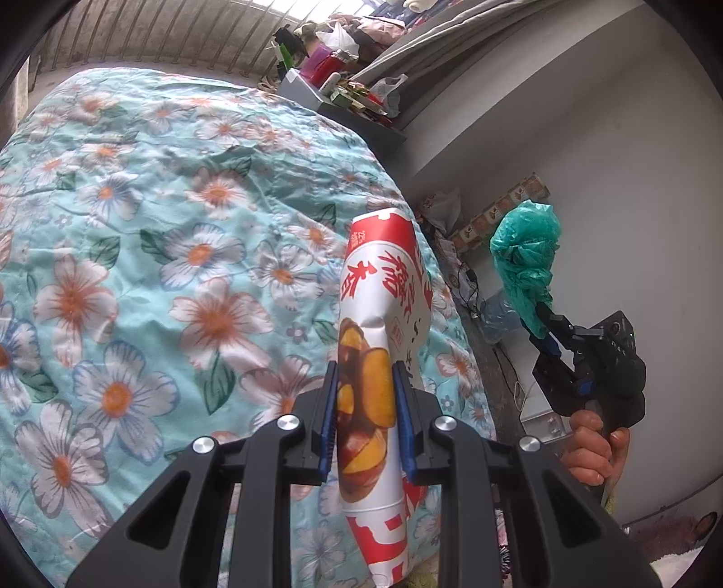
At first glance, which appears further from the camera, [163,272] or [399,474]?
[163,272]

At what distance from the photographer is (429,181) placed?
1.414 metres

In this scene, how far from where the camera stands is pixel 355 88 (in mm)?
933

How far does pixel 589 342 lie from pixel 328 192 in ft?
1.048

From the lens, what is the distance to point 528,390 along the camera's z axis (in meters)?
1.623

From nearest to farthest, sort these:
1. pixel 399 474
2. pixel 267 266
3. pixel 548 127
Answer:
pixel 399 474 → pixel 267 266 → pixel 548 127

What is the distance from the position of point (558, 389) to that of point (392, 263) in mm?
261

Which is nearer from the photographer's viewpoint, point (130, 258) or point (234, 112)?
point (130, 258)

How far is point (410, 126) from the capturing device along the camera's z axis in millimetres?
1283

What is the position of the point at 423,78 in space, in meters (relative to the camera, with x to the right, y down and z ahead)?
(0.322, -1.185, 1.080)

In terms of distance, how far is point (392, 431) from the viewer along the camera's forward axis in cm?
9.0

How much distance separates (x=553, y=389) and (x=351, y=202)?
1.070ft

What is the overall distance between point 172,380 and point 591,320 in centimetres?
192.9

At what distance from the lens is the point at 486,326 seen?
1548 mm

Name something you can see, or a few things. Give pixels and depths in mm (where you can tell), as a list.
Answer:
- cluttered dark table (344, 100): 841 mm
- grey wall (588, 136)
- turquoise floral quilt (158, 272): 151 mm
- green bag (524, 253): 195 mm

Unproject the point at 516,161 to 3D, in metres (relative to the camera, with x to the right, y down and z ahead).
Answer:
(1.003, -0.925, 1.429)

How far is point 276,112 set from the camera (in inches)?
12.60

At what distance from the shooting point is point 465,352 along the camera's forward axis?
33.7cm
